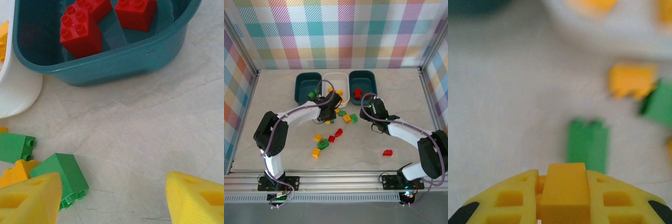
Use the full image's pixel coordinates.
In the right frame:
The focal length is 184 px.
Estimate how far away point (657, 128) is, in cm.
15.7
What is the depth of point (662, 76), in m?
0.155
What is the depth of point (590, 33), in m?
0.150
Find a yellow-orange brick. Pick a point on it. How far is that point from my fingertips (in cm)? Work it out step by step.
Where the fingertips would meet: at (563, 181), depth: about 9.3 cm
Yellow-orange brick: at (565, 198), depth: about 6.3 cm
Forward = object depth - fingertip depth = 6.3 - 9.3 = -3.0 cm
Right of the fingertips: about 0.1 cm
Down from the fingertips: about -0.5 cm
Straight-line distance = sqrt(forward^2 + right^2 + down^2) = sqrt((-3.0)^2 + 0.1^2 + (-0.5)^2) = 3.0 cm
